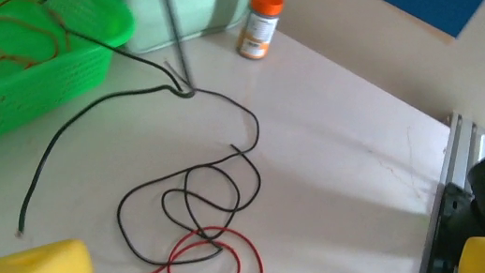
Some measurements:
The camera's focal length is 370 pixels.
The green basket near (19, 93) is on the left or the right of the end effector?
Left.
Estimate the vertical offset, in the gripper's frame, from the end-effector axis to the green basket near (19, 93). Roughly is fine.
Down: 6 centimeters.
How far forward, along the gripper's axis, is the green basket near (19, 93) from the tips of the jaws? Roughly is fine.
26 centimeters.
